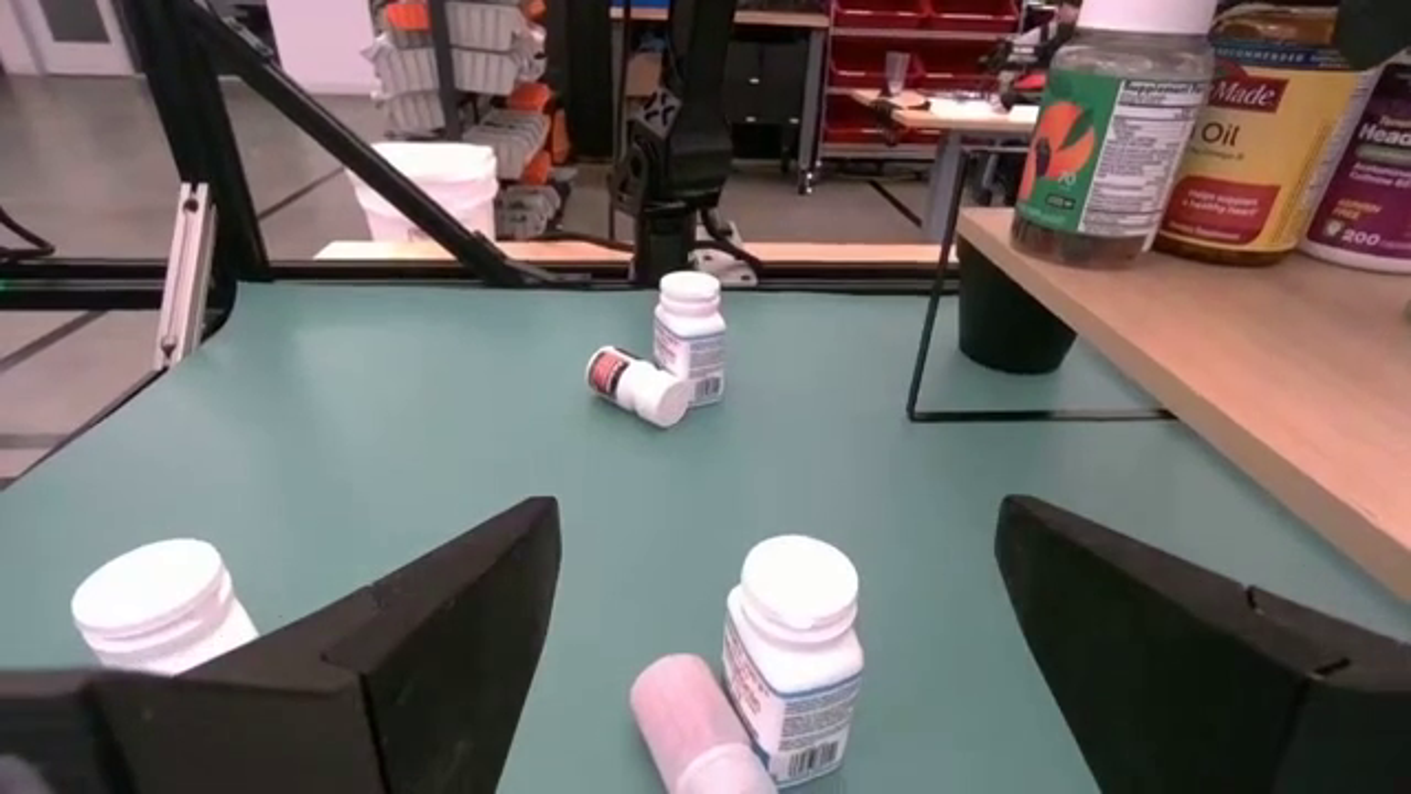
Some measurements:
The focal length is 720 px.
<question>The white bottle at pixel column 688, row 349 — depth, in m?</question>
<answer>0.462 metres</answer>
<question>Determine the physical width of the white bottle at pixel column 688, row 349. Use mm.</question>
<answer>46 millimetres</answer>
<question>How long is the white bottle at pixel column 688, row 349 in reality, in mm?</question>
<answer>71 millimetres</answer>
